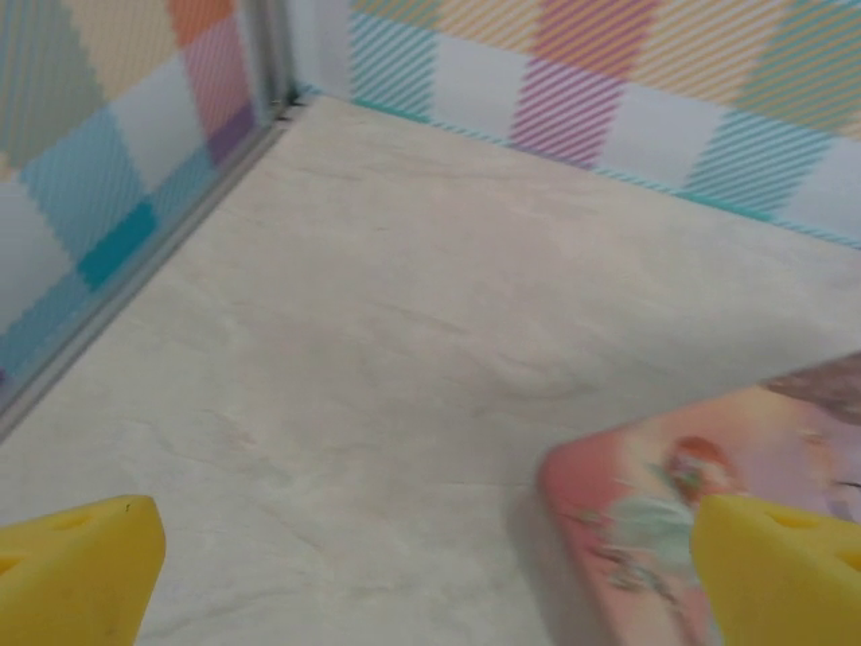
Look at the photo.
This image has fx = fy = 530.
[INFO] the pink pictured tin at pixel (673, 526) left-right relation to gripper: Right
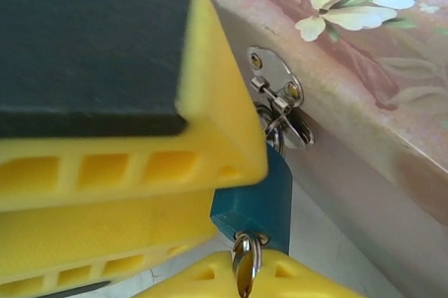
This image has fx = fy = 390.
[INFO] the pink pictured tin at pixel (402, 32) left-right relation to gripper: Right
